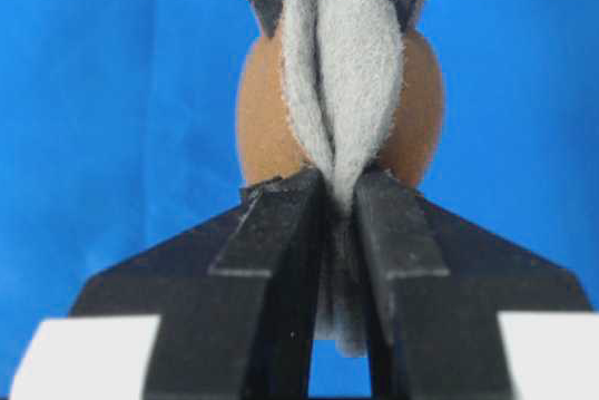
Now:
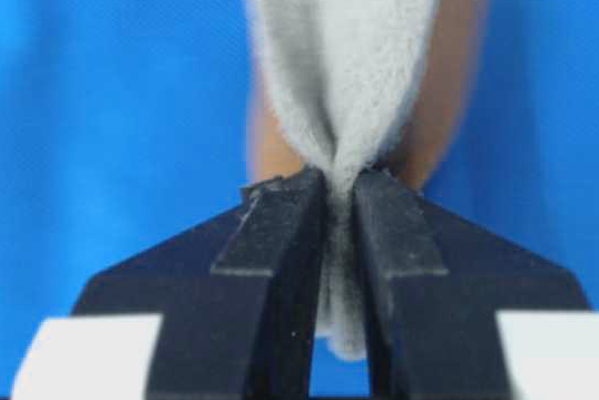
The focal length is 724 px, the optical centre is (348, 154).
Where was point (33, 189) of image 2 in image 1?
hidden
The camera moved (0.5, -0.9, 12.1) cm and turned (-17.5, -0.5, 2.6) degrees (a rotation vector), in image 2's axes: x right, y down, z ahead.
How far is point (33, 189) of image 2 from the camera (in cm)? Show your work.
In image 1: hidden, so can't triangulate
Depth by eye ≈ 19.4 cm
